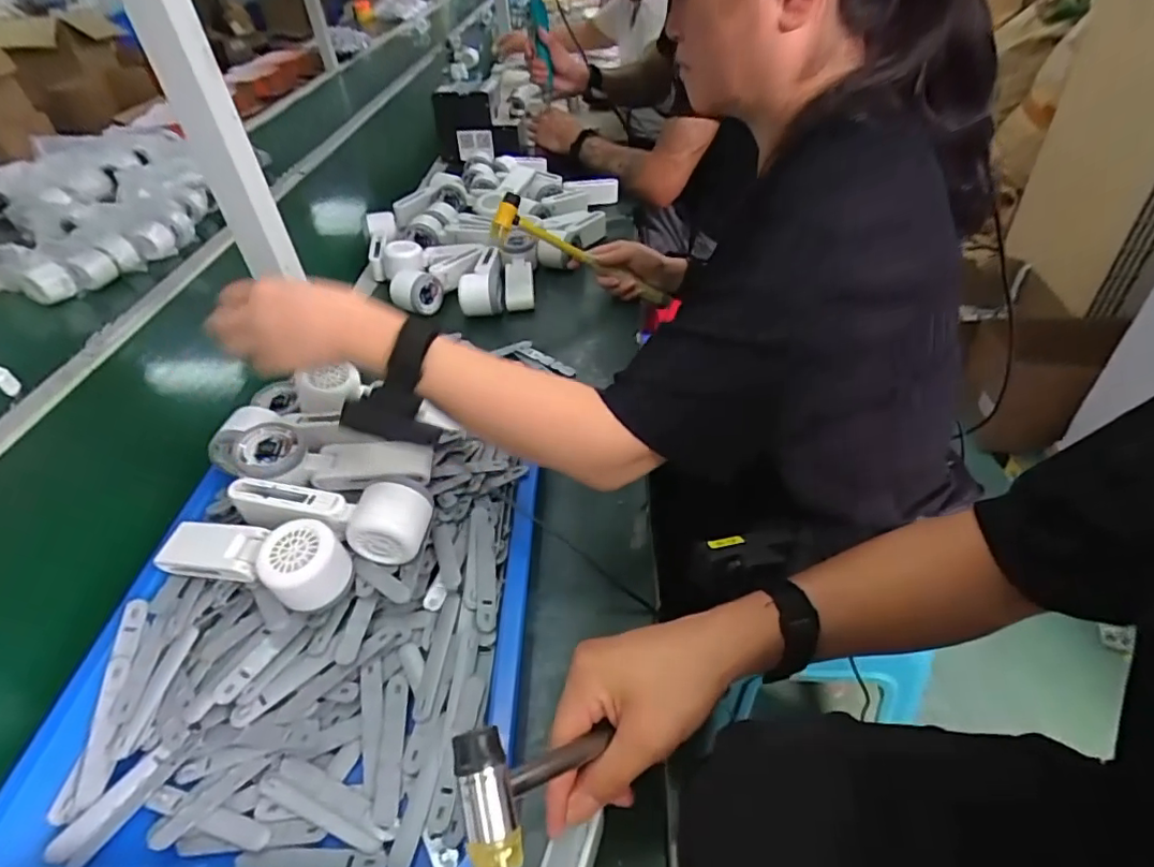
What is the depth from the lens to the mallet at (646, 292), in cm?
81.8
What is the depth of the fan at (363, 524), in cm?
49.9
